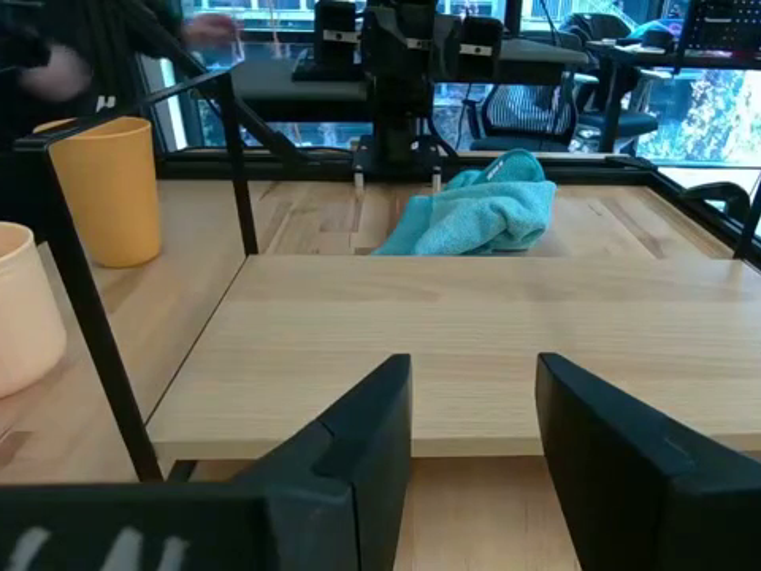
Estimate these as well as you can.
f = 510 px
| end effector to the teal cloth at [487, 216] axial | 0.38 m. |
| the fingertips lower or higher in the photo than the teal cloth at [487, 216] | Lower. |
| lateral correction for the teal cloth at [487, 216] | Right. |
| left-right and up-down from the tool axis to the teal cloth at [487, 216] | 0.04 m to the right, 0.05 m down. |
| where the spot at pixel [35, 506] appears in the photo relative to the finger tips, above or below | Below. |
